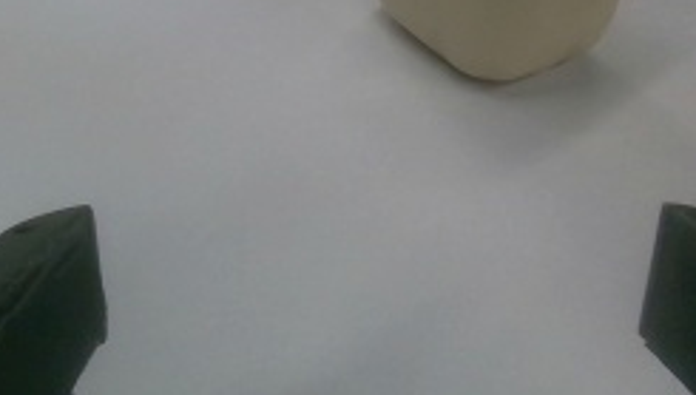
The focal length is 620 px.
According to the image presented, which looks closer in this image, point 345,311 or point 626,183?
point 345,311

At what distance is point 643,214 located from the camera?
0.712 ft

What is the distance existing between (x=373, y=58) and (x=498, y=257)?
0.346 feet

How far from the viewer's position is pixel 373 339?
0.549 feet

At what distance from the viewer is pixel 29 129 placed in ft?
0.657

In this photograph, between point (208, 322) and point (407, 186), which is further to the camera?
point (407, 186)

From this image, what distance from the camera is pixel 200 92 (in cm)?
22.6

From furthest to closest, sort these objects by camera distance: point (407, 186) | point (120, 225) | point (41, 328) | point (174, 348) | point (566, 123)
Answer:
point (566, 123), point (407, 186), point (120, 225), point (174, 348), point (41, 328)

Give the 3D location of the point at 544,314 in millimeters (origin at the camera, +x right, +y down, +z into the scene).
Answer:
(56, 34, 182)

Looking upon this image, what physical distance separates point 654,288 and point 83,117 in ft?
0.602

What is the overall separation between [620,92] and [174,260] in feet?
0.653

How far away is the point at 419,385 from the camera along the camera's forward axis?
0.160 metres

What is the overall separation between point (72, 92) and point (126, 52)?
30 millimetres

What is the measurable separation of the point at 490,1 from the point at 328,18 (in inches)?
3.14

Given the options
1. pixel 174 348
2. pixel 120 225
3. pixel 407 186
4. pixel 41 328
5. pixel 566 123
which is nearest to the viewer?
pixel 41 328

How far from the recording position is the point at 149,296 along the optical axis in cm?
16.6

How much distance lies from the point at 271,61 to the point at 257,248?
95mm

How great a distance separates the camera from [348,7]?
0.929 feet

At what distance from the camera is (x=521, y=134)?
0.237 metres

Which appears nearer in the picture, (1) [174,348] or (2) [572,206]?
(1) [174,348]

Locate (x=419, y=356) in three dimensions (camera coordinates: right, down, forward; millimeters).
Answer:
(19, 42, 166)

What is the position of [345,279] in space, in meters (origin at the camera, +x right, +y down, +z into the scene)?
(-0.001, 0.024, 0.179)

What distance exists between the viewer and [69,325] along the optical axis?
79 millimetres
